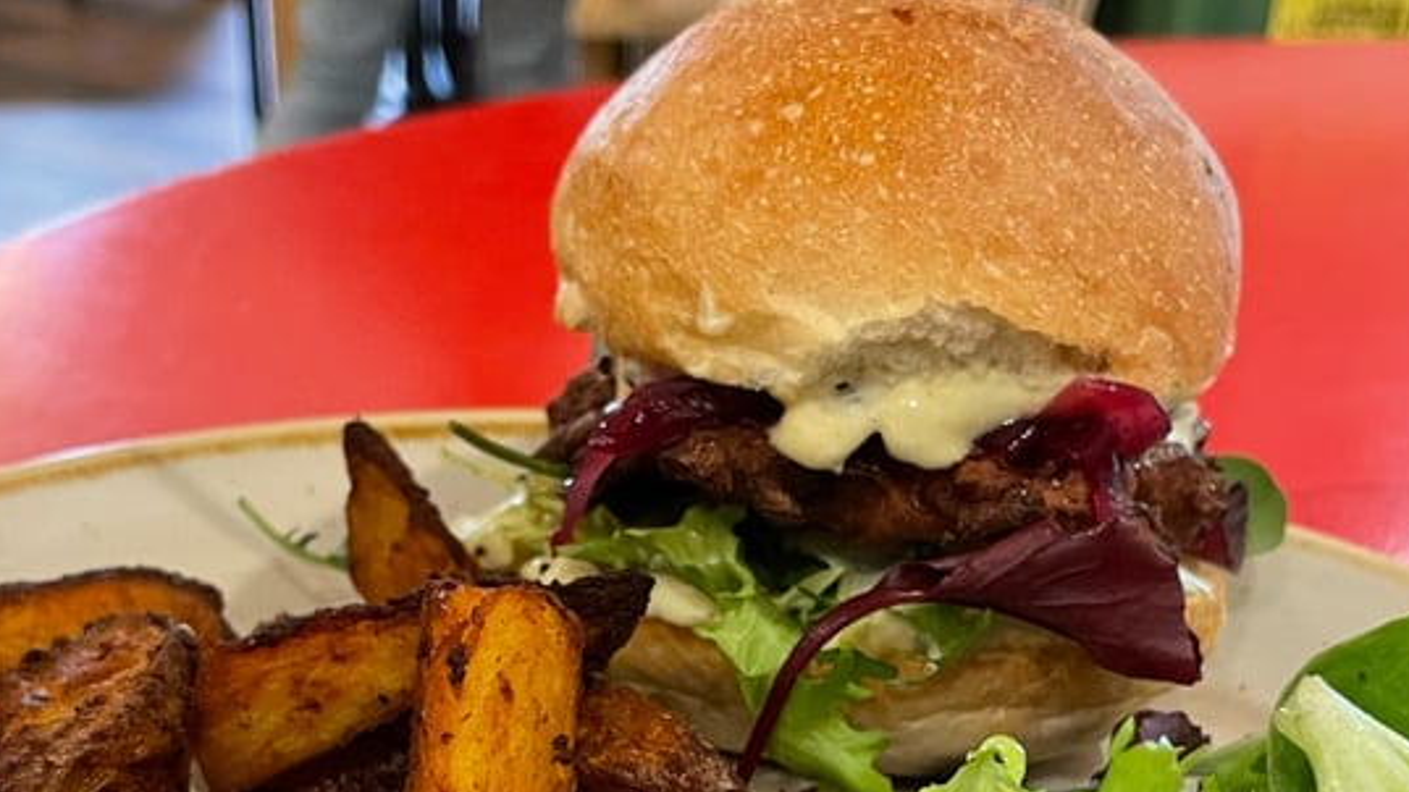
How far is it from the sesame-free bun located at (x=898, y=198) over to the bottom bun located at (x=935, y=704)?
0.074 metres.
